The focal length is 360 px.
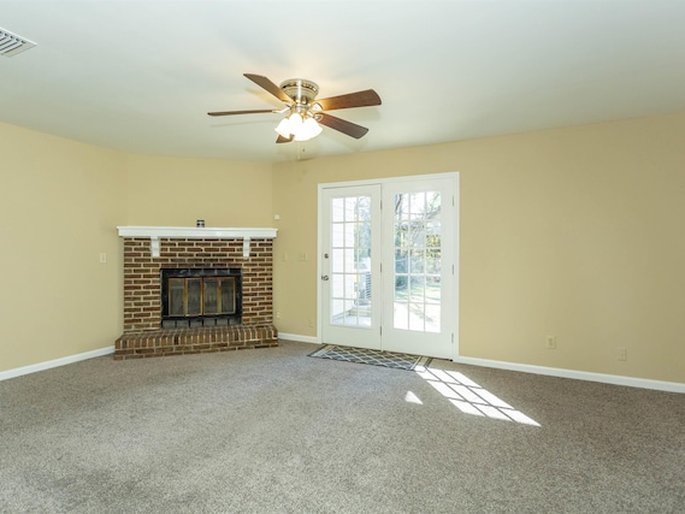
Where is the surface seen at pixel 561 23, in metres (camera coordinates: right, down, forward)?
(1.21, -1.29, 2.00)

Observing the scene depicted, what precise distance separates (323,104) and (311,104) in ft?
0.48

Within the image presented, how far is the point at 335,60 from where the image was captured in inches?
93.0

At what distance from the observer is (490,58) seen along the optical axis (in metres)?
2.36

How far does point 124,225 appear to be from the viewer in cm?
466

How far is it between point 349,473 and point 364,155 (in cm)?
359

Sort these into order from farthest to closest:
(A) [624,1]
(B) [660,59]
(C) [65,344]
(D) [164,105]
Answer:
(C) [65,344] > (D) [164,105] > (B) [660,59] > (A) [624,1]

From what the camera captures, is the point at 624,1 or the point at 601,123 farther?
the point at 601,123

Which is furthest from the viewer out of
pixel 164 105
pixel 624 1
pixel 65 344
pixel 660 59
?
pixel 65 344

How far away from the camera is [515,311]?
3.90 metres

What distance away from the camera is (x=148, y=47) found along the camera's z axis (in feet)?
7.27

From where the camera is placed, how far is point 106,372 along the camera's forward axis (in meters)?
3.76

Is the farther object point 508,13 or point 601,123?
point 601,123

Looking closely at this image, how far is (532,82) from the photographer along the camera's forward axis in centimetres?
269

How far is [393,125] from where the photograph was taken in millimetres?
3604

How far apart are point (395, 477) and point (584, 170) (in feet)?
11.0

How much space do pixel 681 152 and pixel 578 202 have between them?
0.88 meters

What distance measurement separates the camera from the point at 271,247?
5.14 metres

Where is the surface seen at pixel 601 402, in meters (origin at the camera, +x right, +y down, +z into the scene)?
(2.18, 1.23, 3.06)

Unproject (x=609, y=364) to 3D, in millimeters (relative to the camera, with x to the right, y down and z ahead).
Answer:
(2612, 1048, 3543)

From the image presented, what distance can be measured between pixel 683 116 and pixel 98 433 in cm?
543

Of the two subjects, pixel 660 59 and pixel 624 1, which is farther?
pixel 660 59

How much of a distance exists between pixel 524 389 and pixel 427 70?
2.87 meters
